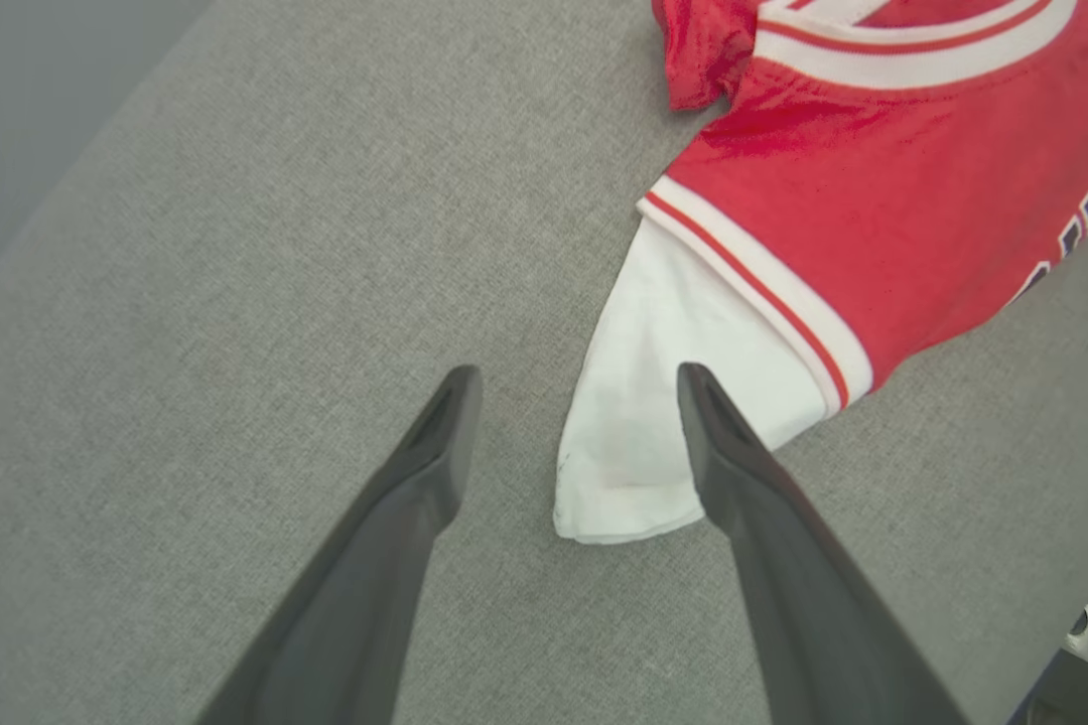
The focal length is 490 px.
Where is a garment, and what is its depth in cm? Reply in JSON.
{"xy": [922, 154], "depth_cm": 15.8}
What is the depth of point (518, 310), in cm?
18.3
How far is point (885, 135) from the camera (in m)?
0.160
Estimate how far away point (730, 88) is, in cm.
17.8
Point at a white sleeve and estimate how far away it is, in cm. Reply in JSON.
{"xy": [676, 318], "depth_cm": 17.2}
